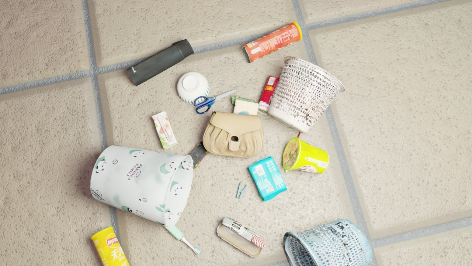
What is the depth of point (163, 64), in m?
1.200
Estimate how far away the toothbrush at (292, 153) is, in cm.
117.2
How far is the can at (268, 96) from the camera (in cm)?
119.6
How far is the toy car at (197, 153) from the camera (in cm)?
116.3
